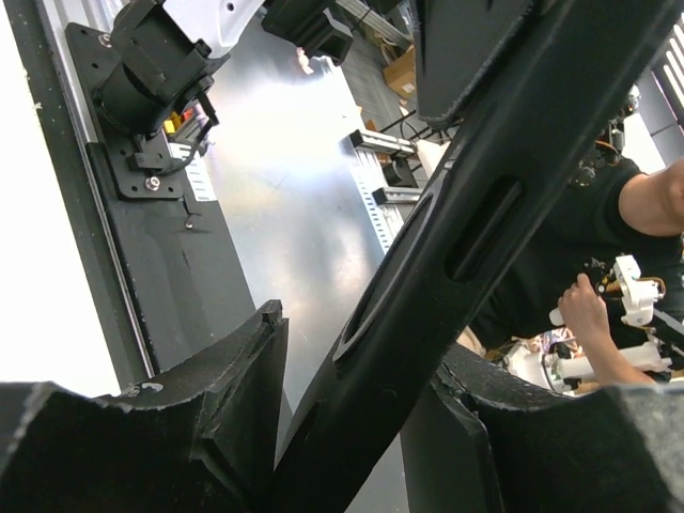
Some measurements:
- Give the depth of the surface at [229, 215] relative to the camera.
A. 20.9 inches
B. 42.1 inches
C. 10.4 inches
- A
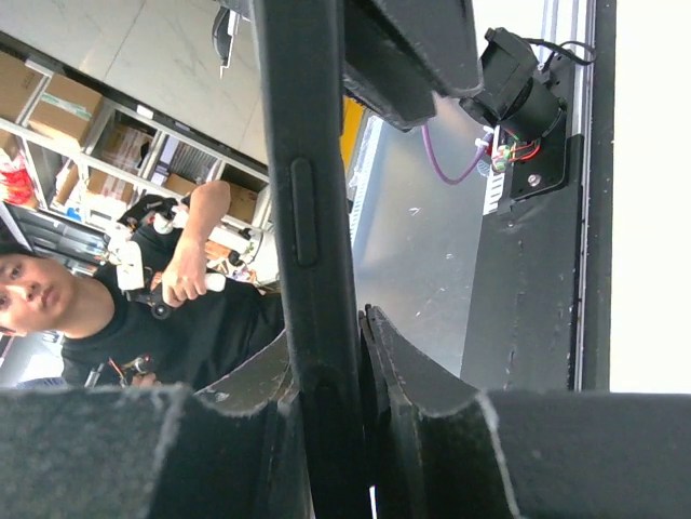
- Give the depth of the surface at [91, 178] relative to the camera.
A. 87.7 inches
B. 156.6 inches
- A
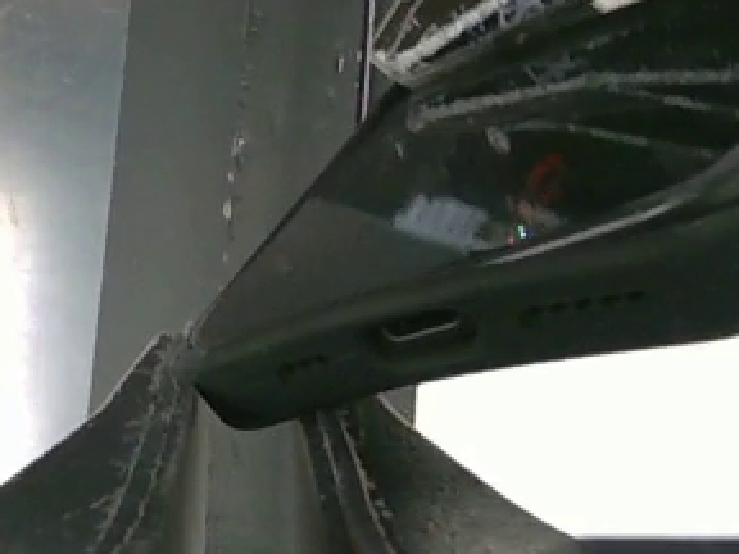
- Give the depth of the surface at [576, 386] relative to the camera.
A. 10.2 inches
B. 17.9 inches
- B
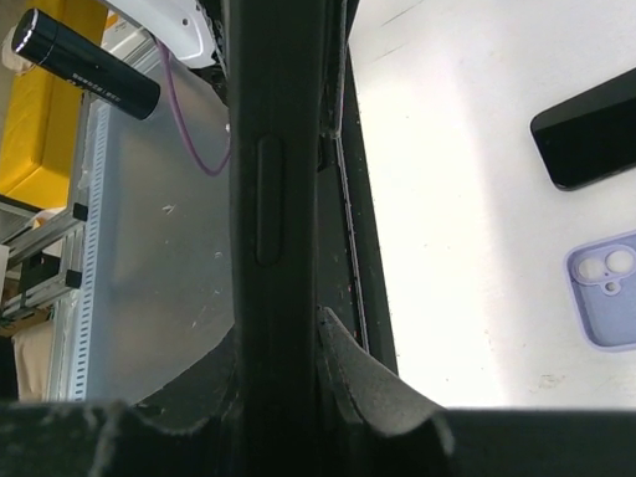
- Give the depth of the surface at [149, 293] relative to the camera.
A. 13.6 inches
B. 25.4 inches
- B
